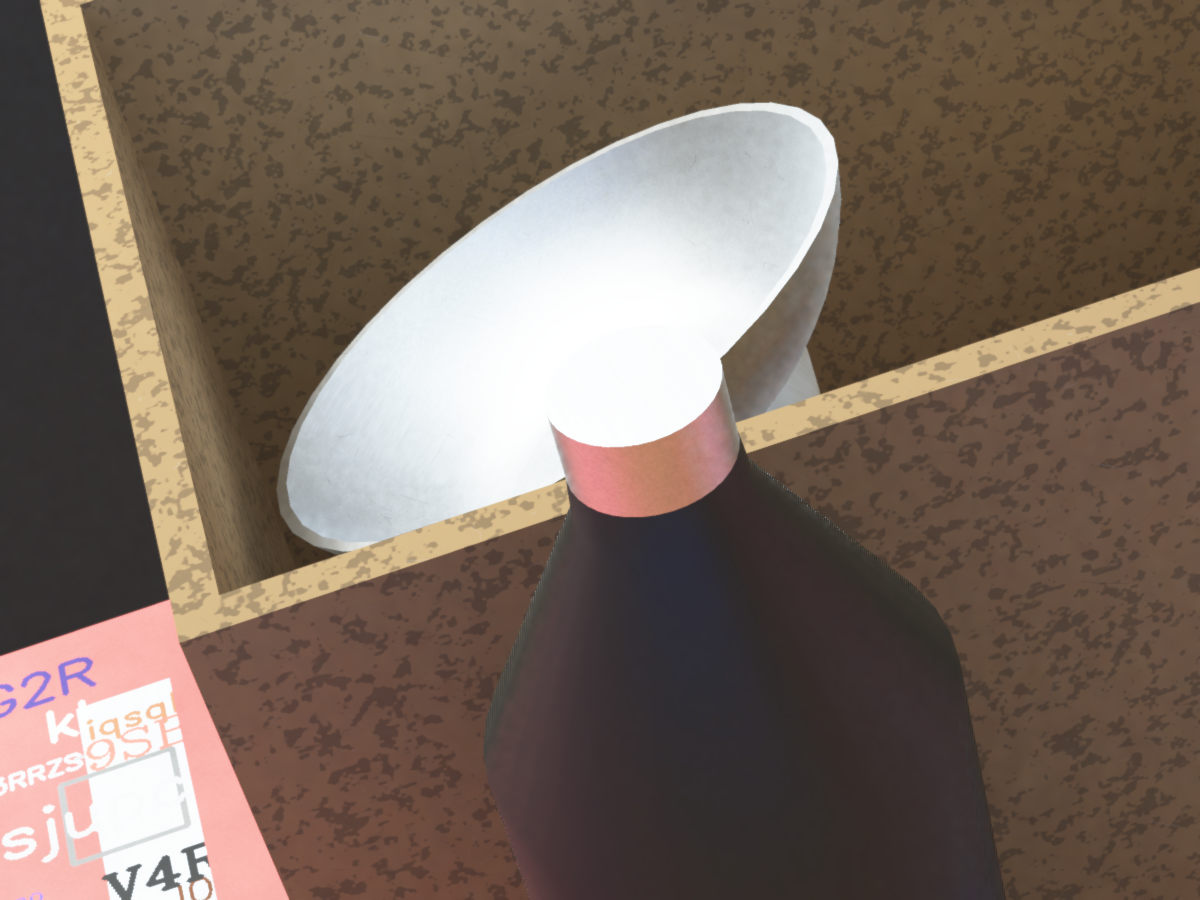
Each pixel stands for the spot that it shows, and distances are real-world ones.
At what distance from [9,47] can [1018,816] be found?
651 millimetres

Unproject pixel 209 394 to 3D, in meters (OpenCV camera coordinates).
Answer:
(-0.102, -0.014, 0.817)

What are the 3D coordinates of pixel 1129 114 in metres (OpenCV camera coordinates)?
(0.156, -0.099, 0.926)

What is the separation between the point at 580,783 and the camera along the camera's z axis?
540mm

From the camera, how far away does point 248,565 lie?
2.463ft

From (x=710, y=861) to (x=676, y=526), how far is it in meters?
0.060

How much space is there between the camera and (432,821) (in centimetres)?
67.8

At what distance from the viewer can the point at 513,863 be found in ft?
2.271

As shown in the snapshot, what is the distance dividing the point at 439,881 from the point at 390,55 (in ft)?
0.851

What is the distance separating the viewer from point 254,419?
916 mm

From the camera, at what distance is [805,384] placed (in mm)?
827

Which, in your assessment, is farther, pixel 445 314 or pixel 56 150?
pixel 56 150

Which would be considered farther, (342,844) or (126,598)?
(126,598)

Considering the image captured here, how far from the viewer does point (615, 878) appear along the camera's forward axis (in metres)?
0.540

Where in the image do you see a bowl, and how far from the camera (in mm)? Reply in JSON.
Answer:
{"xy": [556, 287], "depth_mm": 829}

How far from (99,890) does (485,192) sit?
226 mm

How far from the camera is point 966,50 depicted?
0.898 m

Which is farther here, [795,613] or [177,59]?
[177,59]
